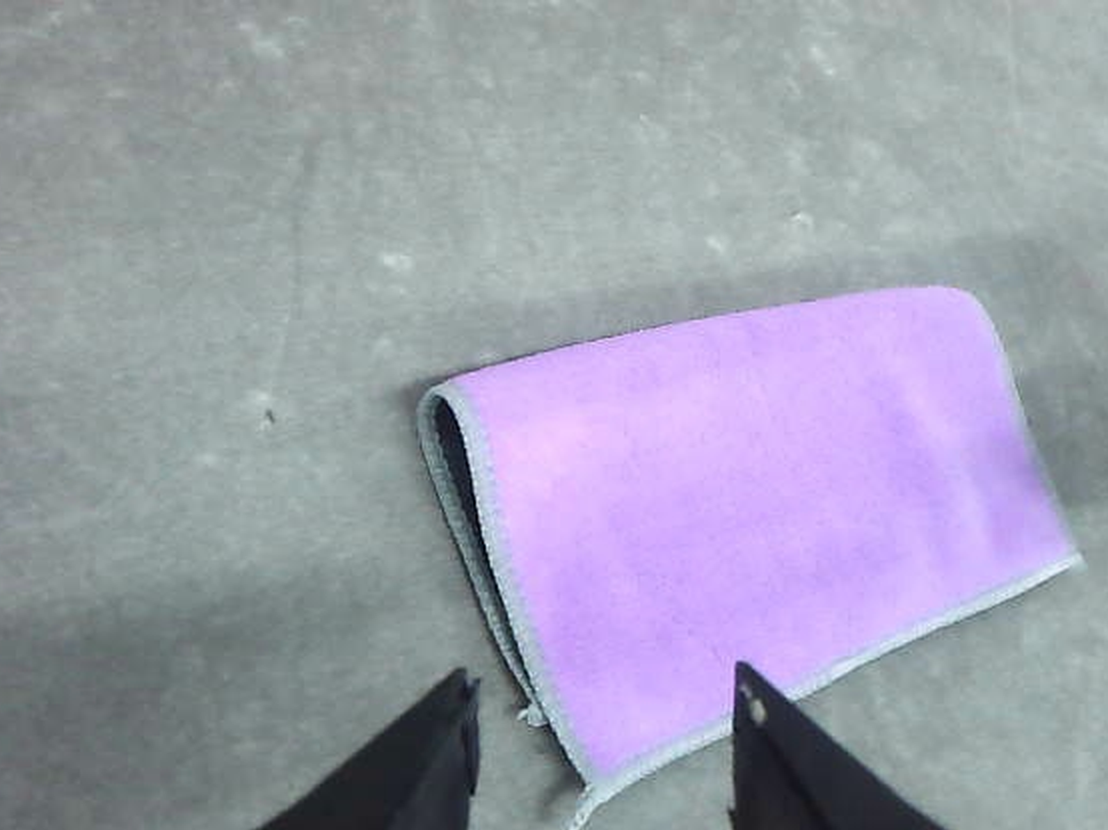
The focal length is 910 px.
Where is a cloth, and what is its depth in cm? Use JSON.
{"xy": [797, 489], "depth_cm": 31.5}
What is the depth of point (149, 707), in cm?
22.7
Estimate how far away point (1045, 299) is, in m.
0.43
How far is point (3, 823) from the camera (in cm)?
20.7
